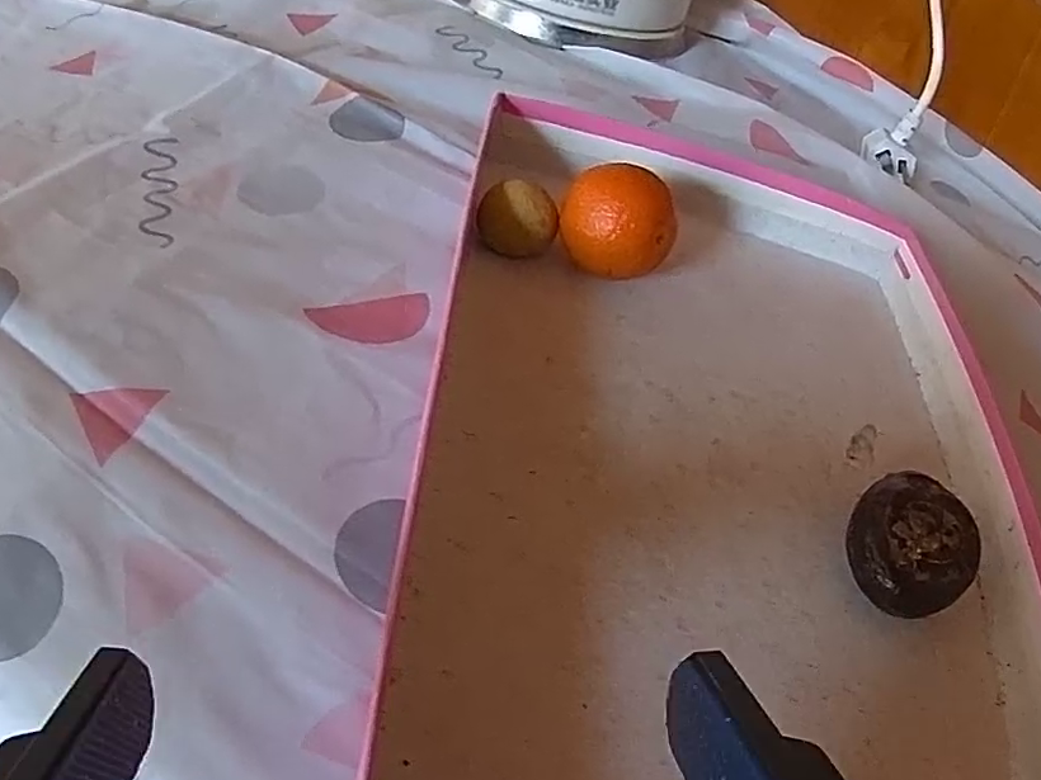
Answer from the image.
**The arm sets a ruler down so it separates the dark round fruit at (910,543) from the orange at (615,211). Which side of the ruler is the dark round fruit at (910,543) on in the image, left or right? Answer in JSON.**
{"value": "right"}

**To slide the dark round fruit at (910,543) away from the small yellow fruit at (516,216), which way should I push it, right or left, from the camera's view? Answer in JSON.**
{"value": "right"}

